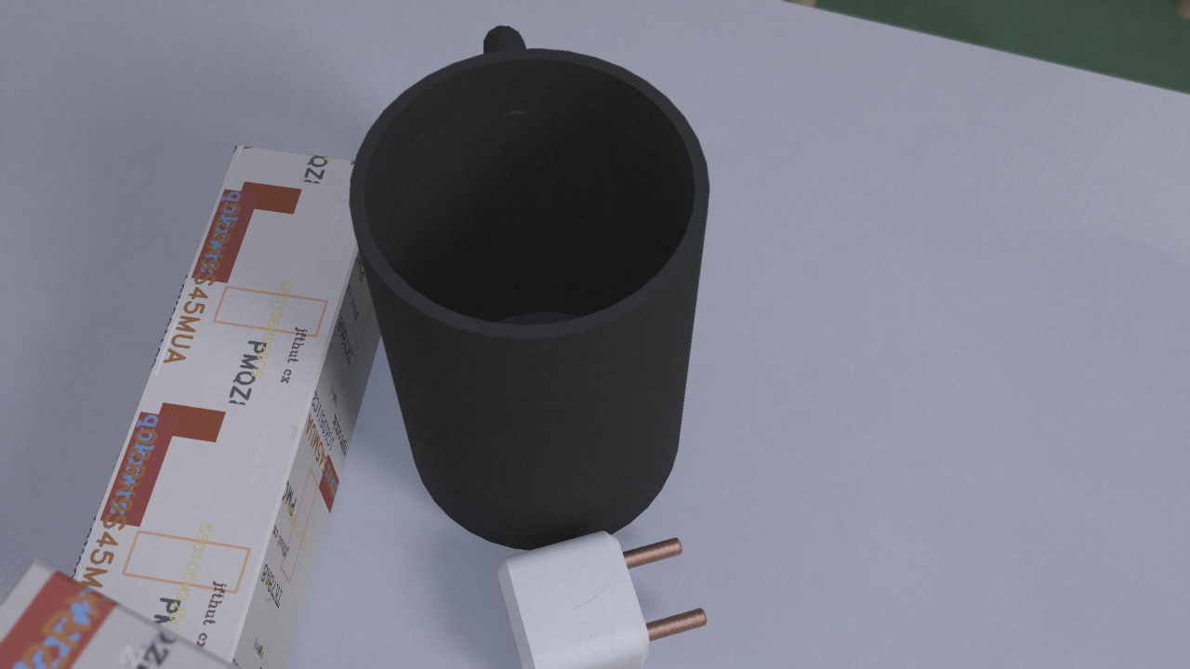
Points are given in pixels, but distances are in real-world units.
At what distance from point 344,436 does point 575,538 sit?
0.07 metres

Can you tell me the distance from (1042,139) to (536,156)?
0.593 feet

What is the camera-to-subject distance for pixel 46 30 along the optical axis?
440mm

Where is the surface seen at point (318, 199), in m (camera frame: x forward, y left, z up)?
(0.351, 0.071, 0.035)

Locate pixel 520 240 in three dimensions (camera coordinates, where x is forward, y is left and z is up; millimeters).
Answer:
(350, 19, 24)

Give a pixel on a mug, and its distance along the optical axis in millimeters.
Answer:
(527, 242), 351 millimeters

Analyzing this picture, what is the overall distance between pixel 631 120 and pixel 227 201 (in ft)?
0.38

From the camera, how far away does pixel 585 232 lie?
1.131ft

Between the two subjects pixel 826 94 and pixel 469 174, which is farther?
pixel 826 94

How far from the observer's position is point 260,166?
35.7 cm

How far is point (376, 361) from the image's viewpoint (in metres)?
0.38

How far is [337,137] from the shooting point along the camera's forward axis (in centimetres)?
41.8

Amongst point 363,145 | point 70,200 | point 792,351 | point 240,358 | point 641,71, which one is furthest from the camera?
point 641,71

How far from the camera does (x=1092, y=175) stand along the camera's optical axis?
0.41 m

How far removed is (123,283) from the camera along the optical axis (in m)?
0.39

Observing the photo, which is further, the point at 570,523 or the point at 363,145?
the point at 570,523

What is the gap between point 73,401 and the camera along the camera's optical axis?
37.1 cm
